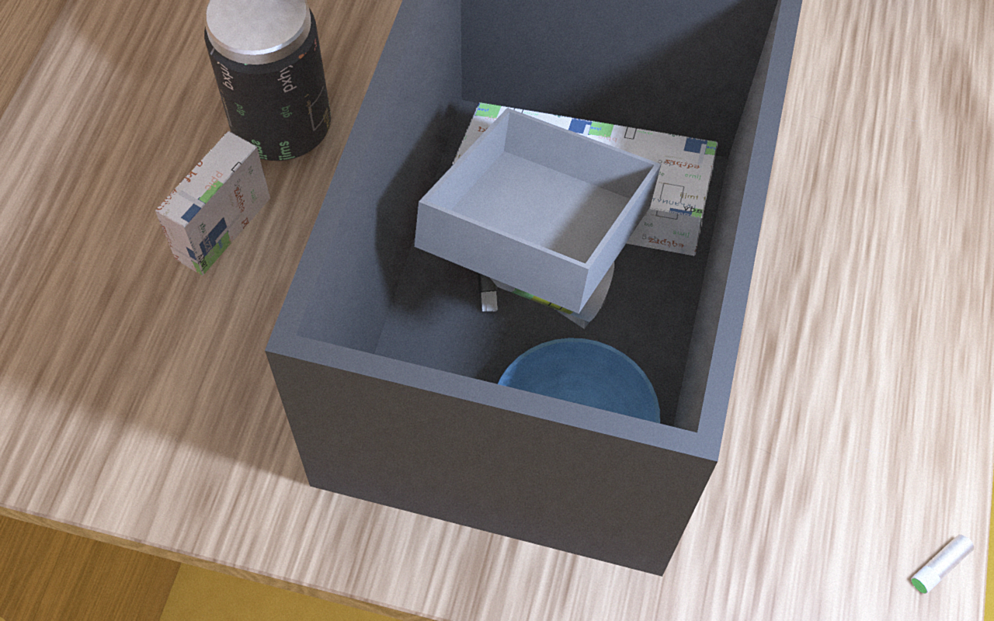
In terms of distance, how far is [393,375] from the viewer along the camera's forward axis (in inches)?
26.97

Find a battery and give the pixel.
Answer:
(942, 563)

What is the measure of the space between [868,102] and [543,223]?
0.38 metres

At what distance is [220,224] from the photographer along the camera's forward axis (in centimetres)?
95.0

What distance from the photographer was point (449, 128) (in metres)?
1.02

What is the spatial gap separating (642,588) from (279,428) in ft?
0.95

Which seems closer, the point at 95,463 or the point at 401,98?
the point at 401,98

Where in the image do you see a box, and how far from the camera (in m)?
(213,202), 0.923 m

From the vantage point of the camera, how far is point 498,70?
3.294ft

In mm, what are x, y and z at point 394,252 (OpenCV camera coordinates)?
(-77, -43, 917)

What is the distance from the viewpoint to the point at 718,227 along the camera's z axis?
0.93 metres

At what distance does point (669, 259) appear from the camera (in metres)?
0.98

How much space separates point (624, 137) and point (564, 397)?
202mm

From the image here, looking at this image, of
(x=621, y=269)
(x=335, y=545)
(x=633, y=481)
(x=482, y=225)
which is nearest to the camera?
(x=633, y=481)

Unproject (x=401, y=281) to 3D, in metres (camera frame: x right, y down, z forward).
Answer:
(-0.076, -0.023, 0.964)

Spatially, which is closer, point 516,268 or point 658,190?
point 516,268

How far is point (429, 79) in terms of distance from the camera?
35.35 inches

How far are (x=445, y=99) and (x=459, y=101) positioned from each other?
66 millimetres

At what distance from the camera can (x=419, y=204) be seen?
0.79 m
